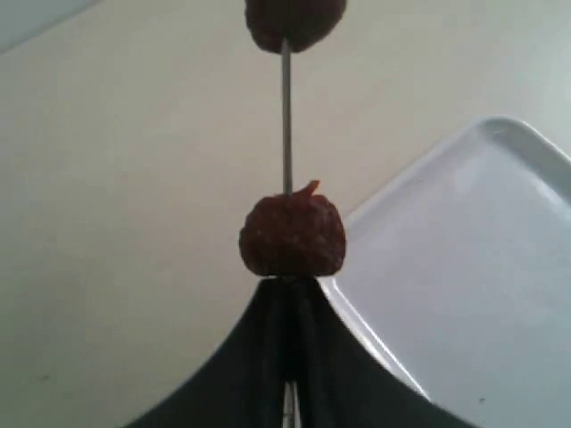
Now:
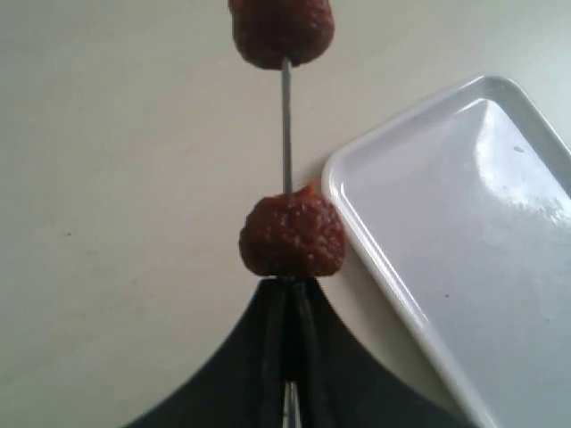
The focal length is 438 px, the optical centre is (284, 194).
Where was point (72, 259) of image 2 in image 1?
[42, 405]
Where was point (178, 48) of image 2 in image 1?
[145, 155]
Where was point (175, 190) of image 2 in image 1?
[147, 310]
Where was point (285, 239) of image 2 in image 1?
moved
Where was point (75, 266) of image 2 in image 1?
[45, 412]
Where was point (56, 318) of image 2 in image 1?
out of view
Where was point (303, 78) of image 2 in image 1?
[278, 161]
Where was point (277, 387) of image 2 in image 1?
on the gripper
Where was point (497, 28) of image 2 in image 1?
[493, 64]
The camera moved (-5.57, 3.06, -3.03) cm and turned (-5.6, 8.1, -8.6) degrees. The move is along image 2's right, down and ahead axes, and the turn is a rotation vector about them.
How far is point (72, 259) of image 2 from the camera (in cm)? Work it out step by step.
Match in image 1: (42, 405)
Lens distortion: small
Corrected for the turn = (42, 405) rotated by (5.6, -8.1, 8.6) degrees = (-63, 328)
Parallax in x = -63 − 72 = -135 px
Pixels from centre = -63 − 284 = -347 px
Depth = (focal length × move right − pixels from centre × move ahead) / parallax = (438 × (-5.57) − (-347) × (-3.03)) / (-135) = (-2439.66 − 1051.41) / (-135) = -3491.07 / (-135) = 25.9 cm
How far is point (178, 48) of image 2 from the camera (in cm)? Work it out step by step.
Match in image 1: (145, 155)
Lens distortion: small
Corrected for the turn = (145, 155) rotated by (5.6, -8.1, 8.6) degrees = (82, 81)
Parallax in x = 82 − 178 = -96 px
Pixels from centre = 82 − 284 = -202 px
Depth = (focal length × move right − pixels from centre × move ahead) / parallax = (438 × (-5.57) − (-202) × (-3.03)) / (-96) = (-2439.66 − 612.06) / (-96) = -3051.72 / (-96) = 31.8 cm
